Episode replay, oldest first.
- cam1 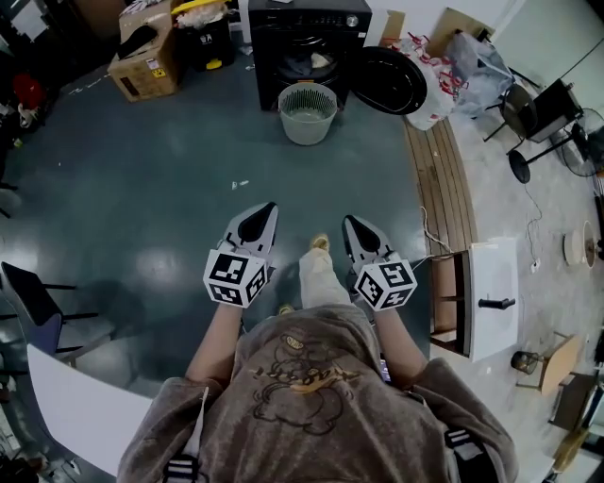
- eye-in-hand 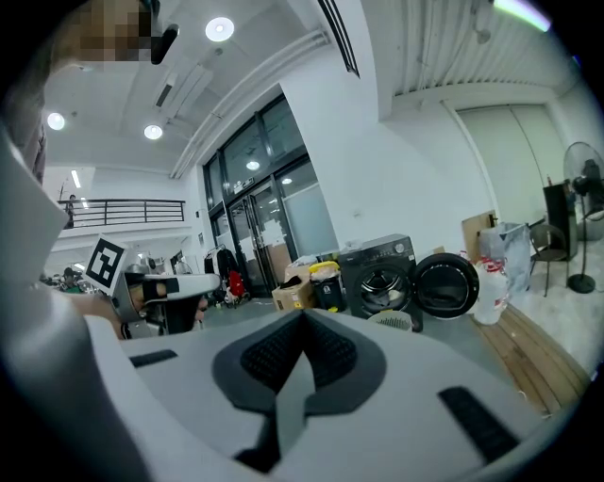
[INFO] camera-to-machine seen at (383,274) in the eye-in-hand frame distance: 5 feet
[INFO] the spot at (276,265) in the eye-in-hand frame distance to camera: 10 feet
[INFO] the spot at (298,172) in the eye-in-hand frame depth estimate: 9 feet
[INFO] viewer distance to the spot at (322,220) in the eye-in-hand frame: 8 feet
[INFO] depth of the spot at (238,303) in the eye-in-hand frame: 10 feet
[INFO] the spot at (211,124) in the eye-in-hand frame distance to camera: 10 feet
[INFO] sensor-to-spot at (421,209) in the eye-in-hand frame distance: 5 feet
